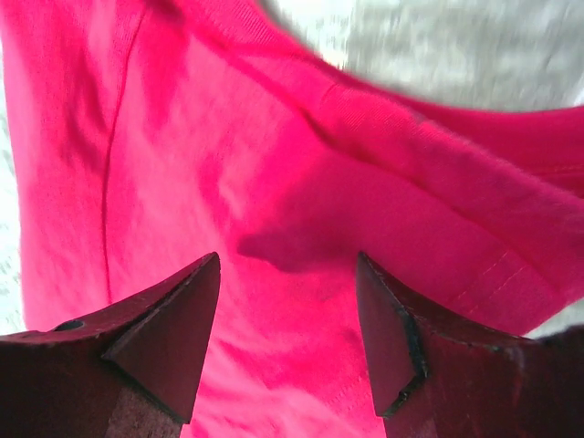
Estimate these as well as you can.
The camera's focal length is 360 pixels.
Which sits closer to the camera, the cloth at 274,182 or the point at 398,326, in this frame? The point at 398,326.
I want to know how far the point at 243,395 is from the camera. 195 mm.
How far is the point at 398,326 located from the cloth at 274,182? 76 mm.
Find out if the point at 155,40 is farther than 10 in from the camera No.
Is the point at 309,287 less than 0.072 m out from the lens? No.
